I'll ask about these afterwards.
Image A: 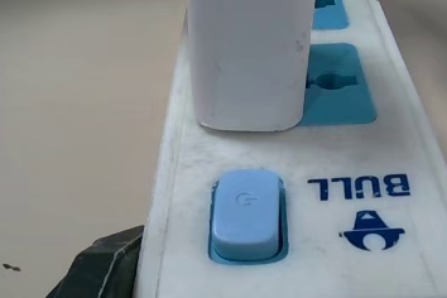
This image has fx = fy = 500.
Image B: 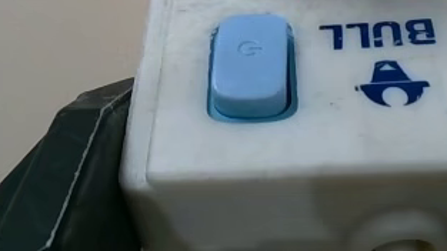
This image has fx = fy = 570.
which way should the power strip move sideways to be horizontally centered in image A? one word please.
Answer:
left
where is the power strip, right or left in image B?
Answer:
right
